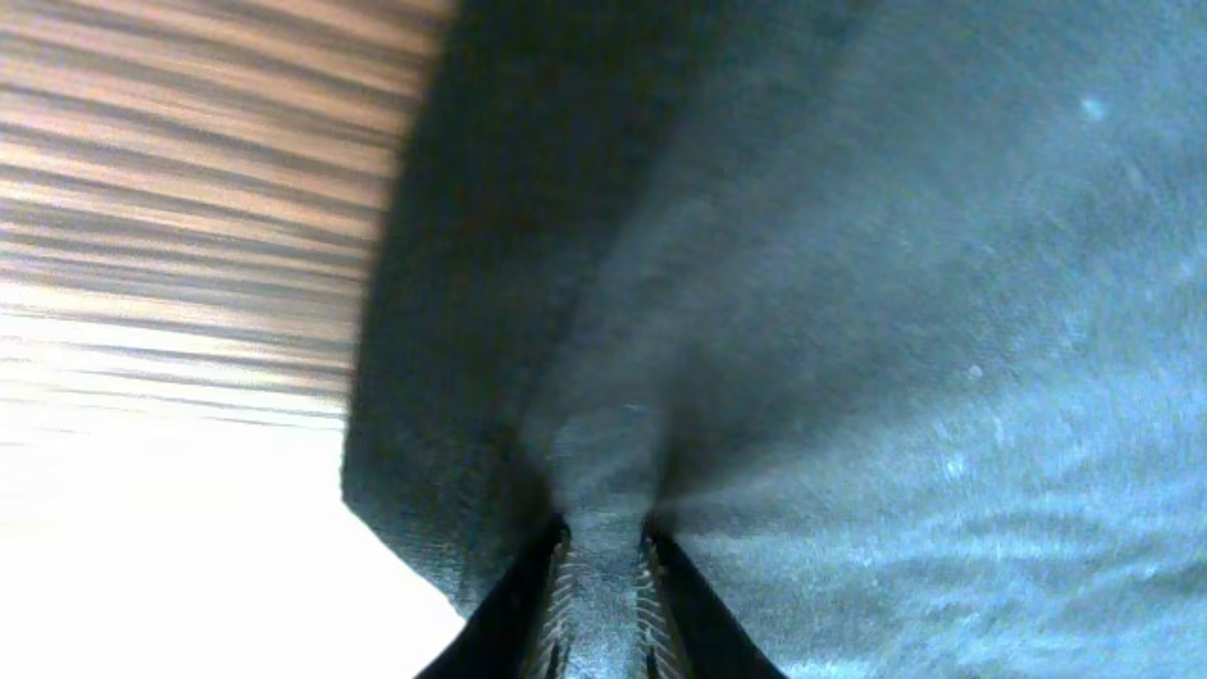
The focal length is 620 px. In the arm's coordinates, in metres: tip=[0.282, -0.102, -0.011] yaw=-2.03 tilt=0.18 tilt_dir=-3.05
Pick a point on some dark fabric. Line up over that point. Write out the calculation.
Dark fabric: at (794, 251)
Spot straight below the gripper: (600, 558)
Gap right in the picture ≈ 0.021 m
Gap up in the picture ≈ 0.052 m
Picture right, in the arm's axes = (cos(yaw), sin(yaw)) = (cos(-2.03), sin(-2.03)) = (-0.443, -0.896)
Picture up, in the arm's axes = (-sin(yaw), cos(yaw)) = (0.896, -0.443)
Move = gap right · picture right + gap up · picture up = 0.021 · (-0.443, -0.896) + 0.052 · (0.896, -0.443) = (0.037, -0.042) m
New position = tip + move = (0.282, -0.102) + (0.037, -0.042) = (0.319, -0.144) m
Distance to move = √(0.037² + (-0.042)²) = 0.056 m
Already lined up (within 0.02 m)? 0.056 ≥ 0.02, so no
